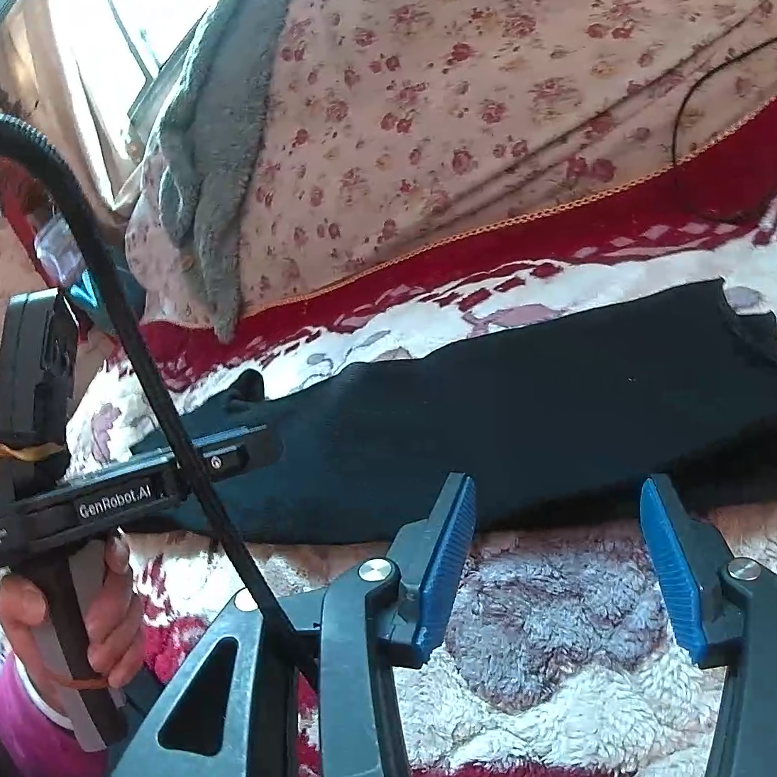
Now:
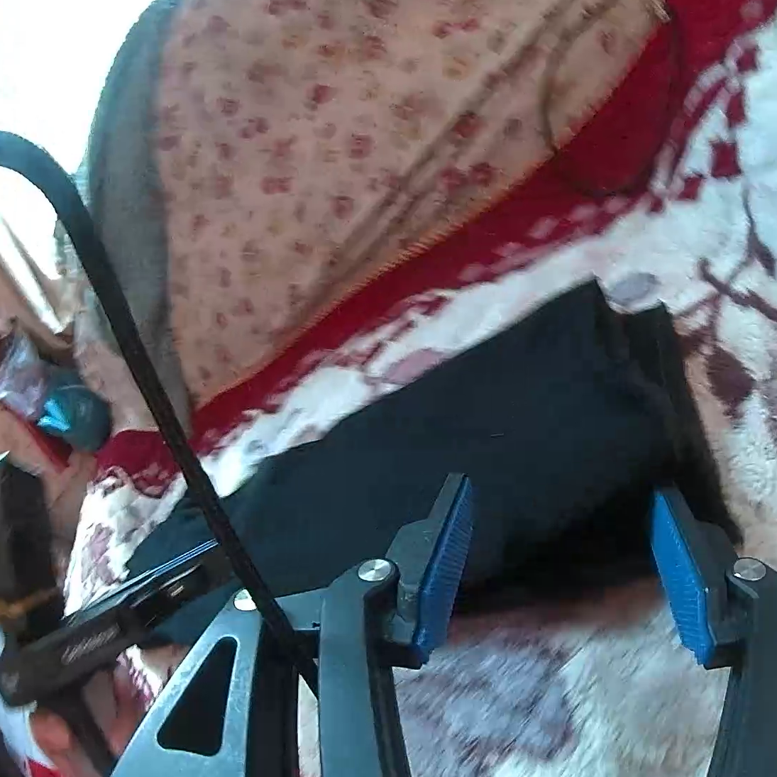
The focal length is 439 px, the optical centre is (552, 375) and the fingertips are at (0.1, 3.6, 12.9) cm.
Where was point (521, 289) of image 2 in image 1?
[639, 276]
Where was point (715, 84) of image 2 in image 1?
out of view
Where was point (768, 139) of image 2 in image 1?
out of view
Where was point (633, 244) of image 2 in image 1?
[740, 264]
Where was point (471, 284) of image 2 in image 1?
[584, 261]
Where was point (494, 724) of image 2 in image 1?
[578, 635]
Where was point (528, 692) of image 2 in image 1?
[621, 604]
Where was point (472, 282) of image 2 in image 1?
[586, 260]
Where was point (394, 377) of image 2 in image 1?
[503, 321]
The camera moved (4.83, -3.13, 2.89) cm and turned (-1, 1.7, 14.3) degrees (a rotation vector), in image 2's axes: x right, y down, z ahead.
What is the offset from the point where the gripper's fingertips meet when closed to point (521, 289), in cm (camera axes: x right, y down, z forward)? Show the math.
In image 1: (639, 276)
Lens distortion: small
With the camera's turn undone = (639, 276) rotated by (1, -1.7, -14.3) degrees = (598, 252)
Parallax in x = 598 − 521 = 77 px
Pixels from centre = 598 − 552 = 46 px
Depth = (focal length × move right − pixels from centre × move ahead) ÷ parallax = (439 × 4.83 − 46 × 2.89) ÷ 77 = (2120.37 − 132.94) ÷ 77 = 1987.43 ÷ 77 = 25.8 cm
Right of the camera = (x − centre x) × depth ÷ focal length = (521 − 552) × 25.8 ÷ 439 = -1.8 cm
Down from the camera = (y − centre y) × depth ÷ focal length = (289 − 375) × 25.8 ÷ 439 = -5.1 cm
From the fingertips = (right, down, depth) − fingertips = (-1.8, -5.1, 25.8) − (0.1, 3.6, 12.9) = (-1.9, -8.7, 12.9) cm
Is that point where the fingertips would close? no
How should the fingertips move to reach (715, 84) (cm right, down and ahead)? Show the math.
In image 1: out of view, so can't triangulate
Estimated depth ≈ 19.6 cm
Right of the camera ≈ 9.3 cm
Down from the camera ≈ -16.6 cm
From the fingertips = (right, down, depth) − fingertips = (9.3, -16.6, 19.6) − (0.1, 3.6, 12.9) = (9.2, -20.2, 6.7) cm
Is that point where the fingertips would close? no
